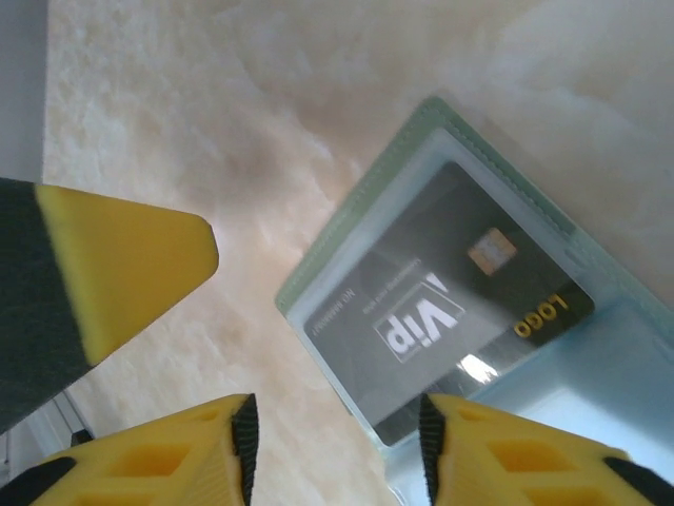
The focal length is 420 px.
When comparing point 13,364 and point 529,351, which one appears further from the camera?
point 529,351

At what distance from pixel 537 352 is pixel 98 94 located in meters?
0.296

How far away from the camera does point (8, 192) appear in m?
0.072

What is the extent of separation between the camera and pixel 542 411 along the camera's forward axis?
117 millimetres

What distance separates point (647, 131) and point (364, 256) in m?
0.088

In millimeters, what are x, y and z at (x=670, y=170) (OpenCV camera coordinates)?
(76, -20, 94)

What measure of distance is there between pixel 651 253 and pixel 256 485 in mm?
199

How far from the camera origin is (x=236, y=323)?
20.4 centimetres

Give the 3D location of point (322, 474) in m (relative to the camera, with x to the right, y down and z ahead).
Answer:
(-0.006, 0.094, 0.178)

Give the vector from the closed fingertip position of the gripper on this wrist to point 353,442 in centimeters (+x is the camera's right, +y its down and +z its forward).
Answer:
(0.6, 3.8, 7.2)

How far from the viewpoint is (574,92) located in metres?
0.104

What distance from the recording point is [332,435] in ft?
0.565

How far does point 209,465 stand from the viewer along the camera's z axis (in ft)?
0.208

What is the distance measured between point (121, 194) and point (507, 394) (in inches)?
9.87

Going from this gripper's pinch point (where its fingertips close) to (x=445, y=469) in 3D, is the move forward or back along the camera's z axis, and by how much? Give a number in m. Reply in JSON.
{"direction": "back", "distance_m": 0.020}

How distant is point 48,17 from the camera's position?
30.6 cm

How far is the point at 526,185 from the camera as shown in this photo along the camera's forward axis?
0.372 feet

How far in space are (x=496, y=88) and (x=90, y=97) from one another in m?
0.275

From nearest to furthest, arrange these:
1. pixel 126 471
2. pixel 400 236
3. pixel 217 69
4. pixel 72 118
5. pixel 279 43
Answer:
pixel 126 471
pixel 400 236
pixel 279 43
pixel 217 69
pixel 72 118

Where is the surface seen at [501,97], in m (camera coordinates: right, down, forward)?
(0.046, -0.045, 0.115)

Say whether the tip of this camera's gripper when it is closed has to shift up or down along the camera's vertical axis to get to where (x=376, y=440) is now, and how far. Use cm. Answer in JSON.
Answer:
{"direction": "down", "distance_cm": 3.2}

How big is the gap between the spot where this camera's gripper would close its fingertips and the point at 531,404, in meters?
0.061

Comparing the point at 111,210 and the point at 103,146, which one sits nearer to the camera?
the point at 111,210

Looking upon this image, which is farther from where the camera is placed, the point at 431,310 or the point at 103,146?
the point at 103,146

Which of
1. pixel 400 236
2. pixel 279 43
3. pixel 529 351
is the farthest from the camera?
pixel 279 43

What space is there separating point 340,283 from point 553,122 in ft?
0.289

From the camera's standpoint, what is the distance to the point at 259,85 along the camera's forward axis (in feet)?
0.573
